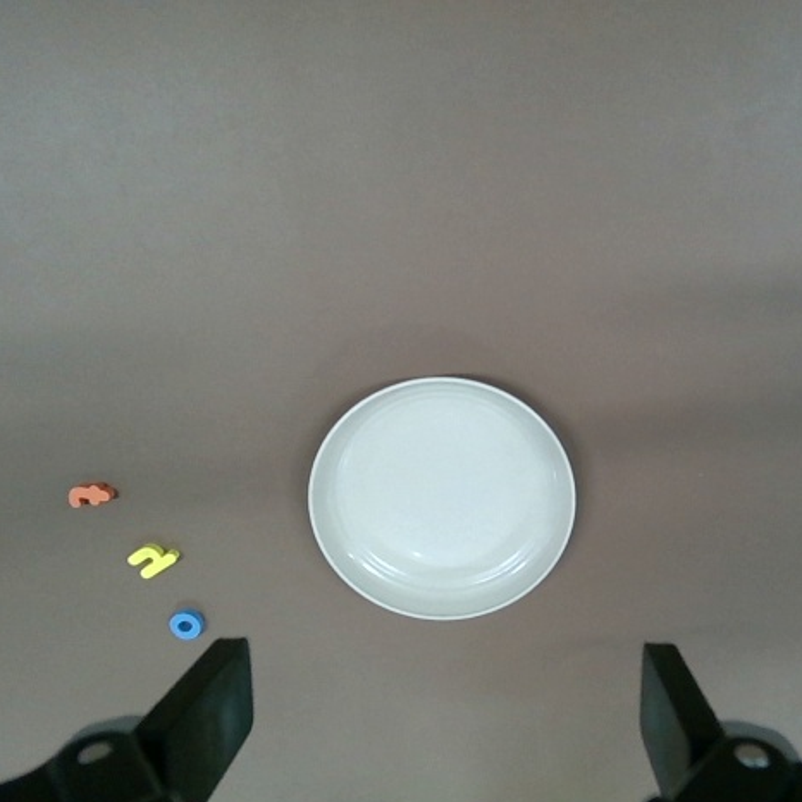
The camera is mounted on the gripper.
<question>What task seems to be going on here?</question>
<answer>Possibly putting small pieces on a plate</answer>
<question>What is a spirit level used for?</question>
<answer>A spirit level is used to check whether a surface is perfectly horizontal or vertical.</answer>
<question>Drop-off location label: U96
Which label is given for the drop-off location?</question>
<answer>The drop-off location label is U96.</answer>
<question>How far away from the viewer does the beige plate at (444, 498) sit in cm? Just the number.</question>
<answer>51.4</answer>
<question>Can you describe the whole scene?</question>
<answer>The view looks down on a plain grey-brown surface with an empty, shiny, pale plate near the middle. To the left of it lie three small pieces: one orange, one yellow and shaped like a letter y, and one blue and ring-shaped. Two black gripper fingers reach in from the bottom corners.</answer>
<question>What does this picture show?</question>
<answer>A pale round plate sits on a plain grey-brown surface with three small colourful pieces to its left and two dark gripper fingers at the bottom edge.</answer>
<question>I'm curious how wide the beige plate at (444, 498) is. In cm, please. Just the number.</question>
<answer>19.8</answer>
